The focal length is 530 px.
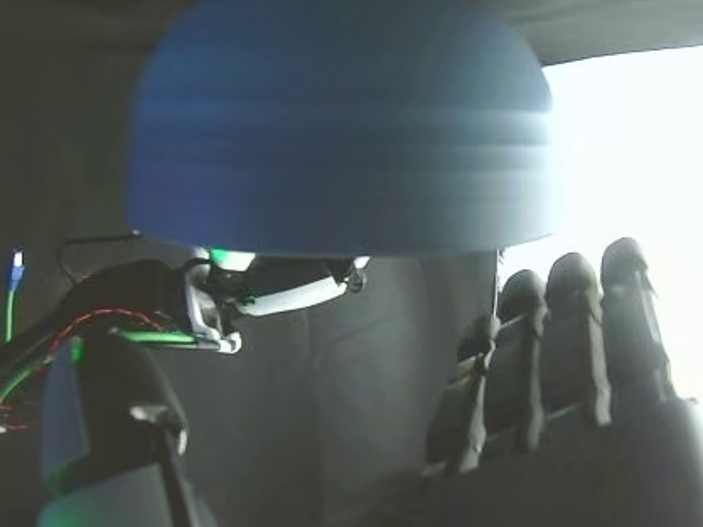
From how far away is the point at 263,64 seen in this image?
0.119m

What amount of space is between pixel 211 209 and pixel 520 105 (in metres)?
0.074

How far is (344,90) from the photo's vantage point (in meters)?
0.115

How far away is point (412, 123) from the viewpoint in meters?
0.115

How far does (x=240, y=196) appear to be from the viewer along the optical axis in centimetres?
11.6

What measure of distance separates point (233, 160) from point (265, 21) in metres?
0.032

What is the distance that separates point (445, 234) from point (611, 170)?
292mm

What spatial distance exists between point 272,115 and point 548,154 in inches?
2.68

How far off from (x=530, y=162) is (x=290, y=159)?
0.186ft

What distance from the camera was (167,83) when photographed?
0.418 ft

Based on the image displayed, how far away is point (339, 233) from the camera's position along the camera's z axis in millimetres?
112

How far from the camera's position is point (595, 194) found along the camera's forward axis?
367 millimetres

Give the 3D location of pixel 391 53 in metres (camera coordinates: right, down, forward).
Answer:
(0.009, -0.045, 0.117)

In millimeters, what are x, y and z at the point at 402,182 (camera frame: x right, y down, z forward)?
(11, -17, 113)

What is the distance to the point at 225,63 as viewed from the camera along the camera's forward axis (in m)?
0.121

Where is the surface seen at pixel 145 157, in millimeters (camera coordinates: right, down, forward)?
(-45, -24, 131)

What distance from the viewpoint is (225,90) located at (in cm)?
12.0

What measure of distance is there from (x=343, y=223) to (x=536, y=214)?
5.0 centimetres
